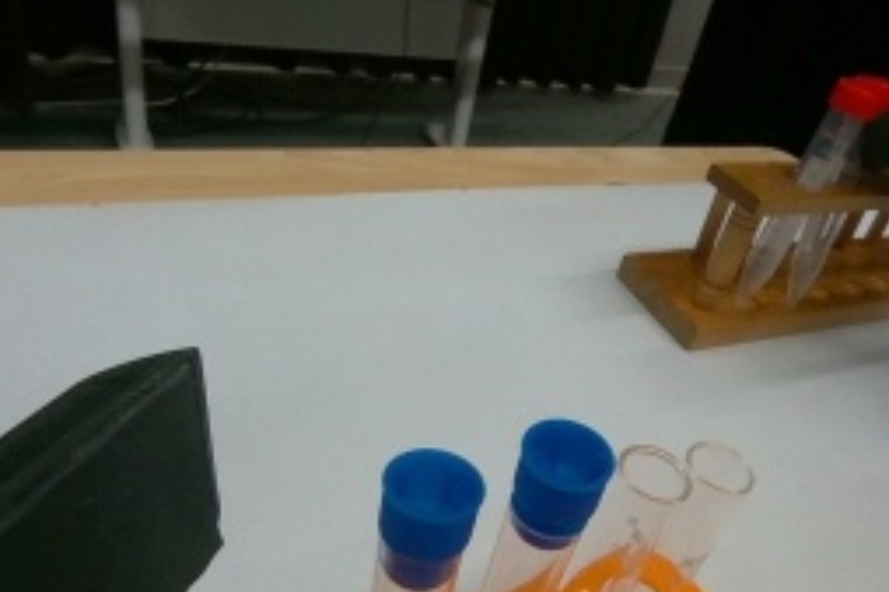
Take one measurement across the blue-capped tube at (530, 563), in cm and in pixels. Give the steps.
Actual size ~ 1.4 cm
Opposite edges: (494, 548), (562, 576)
Size in the image = sqrt((562 - 494)**2 + (576 - 548)**2) = 74 px
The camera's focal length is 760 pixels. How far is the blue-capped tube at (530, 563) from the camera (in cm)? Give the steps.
Depth = focal length * actual size / size in the image = 760 * 1.4 / 74 = 14.4 cm
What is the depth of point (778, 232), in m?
0.373
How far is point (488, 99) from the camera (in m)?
2.402
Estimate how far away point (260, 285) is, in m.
0.340
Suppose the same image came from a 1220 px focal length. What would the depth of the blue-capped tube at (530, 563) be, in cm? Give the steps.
Depth = focal length * actual size / size in the image = 1220 * 1.4 / 74 = 23.1 cm
